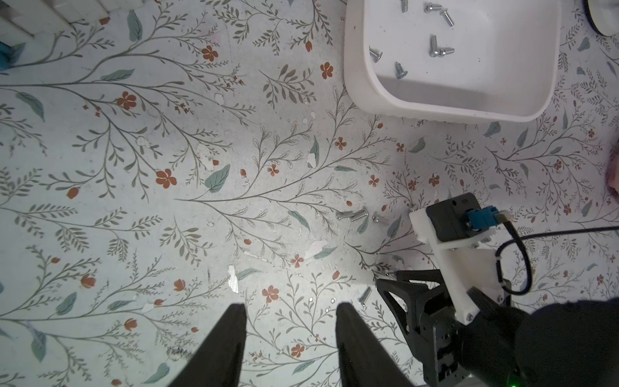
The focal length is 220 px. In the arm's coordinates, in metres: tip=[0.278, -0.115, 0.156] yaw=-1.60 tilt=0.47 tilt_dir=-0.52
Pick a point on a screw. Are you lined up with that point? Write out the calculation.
Screw: at (403, 73)
Where the gripper would land: (263, 232)
Offset right in the picture ≈ 0.167 m
Offset up in the picture ≈ 0.174 m
Picture right, in the arm's axes = (cos(yaw), sin(yaw)) = (cos(-1.60), sin(-1.60)) = (-0.029, -1.000)
Picture up, in the arm's axes = (-sin(yaw), cos(yaw)) = (1.000, -0.029)
Move = offset right × picture right + offset up × picture up = 0.167 × (-0.029, -1.000) + 0.174 × (1.000, -0.029) = (0.169, -0.172) m
Target = tip + move = (0.278, -0.115) + (0.169, -0.172) = (0.447, -0.287) m
Length of the move = √(0.169² + (-0.172)²) = 0.241 m
Lined up (within 0.02 m)? 0.241 ≥ 0.02, so no
